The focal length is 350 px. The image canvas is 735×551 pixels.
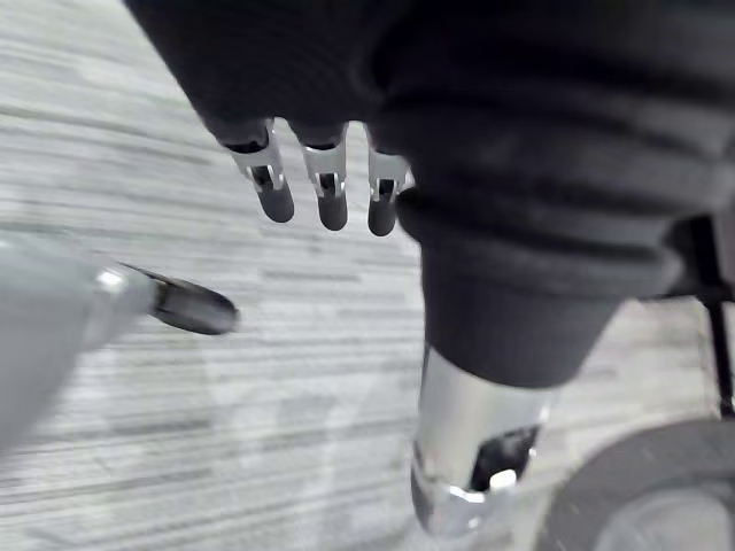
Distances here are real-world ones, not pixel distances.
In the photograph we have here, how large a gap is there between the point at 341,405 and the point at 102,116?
1.874 feet

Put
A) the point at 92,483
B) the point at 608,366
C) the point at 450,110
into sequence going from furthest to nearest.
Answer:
the point at 608,366, the point at 92,483, the point at 450,110

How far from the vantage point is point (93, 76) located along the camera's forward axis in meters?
0.505

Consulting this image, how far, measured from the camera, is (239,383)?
0.531m

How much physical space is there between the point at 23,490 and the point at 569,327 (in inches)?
25.18

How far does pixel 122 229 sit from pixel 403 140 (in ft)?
1.888

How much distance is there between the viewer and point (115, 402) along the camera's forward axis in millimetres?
469

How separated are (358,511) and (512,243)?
65.0cm

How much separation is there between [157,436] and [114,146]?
422 millimetres

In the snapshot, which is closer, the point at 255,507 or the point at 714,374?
the point at 255,507

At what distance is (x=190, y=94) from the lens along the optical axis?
0.268 ft

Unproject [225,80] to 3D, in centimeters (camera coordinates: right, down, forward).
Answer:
(-3.1, -4.3, 7.2)

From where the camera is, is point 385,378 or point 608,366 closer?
point 385,378

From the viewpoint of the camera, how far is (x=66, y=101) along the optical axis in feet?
1.602

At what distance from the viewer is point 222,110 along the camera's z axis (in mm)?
83

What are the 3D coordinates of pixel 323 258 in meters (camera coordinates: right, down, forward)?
(-0.091, -0.049, 0.602)

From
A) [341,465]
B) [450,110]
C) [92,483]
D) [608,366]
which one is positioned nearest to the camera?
[450,110]

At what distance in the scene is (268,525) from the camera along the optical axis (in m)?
0.524

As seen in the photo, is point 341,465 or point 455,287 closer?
point 455,287

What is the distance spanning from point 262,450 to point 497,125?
58.8cm

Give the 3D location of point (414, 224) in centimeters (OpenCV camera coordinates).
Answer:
(0.7, -1.2, 6.4)

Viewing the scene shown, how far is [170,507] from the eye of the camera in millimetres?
479

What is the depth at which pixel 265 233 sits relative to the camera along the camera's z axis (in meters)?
0.571
